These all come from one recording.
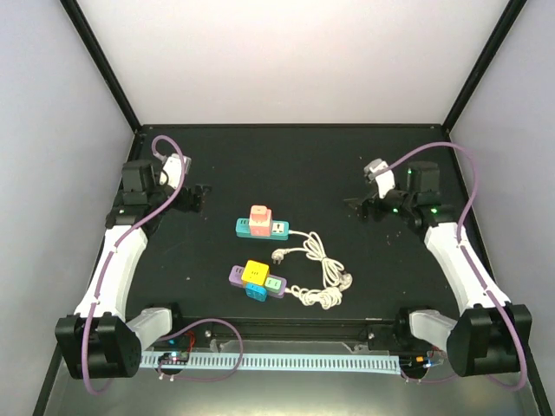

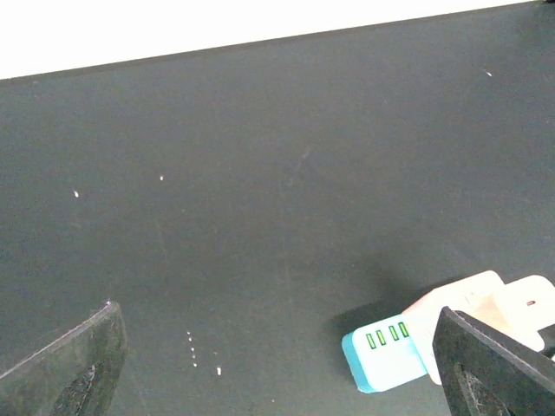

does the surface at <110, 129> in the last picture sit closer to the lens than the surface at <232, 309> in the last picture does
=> no
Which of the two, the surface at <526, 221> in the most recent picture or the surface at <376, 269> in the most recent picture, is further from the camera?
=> the surface at <526, 221> in the most recent picture
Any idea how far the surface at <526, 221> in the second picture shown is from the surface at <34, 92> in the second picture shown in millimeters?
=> 606 millimetres
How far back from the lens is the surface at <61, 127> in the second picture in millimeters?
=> 386 millimetres
